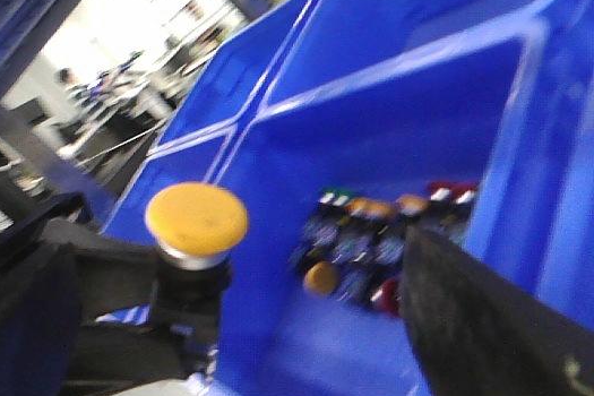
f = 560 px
- Would tapping the yellow button at (195,216) from the right move it closer to the middle of the image?
- no
- Compared with the spot now at the image centre, does the yellow button at (195,216) slip out of the picture earlier or later when the camera turns right?
- earlier
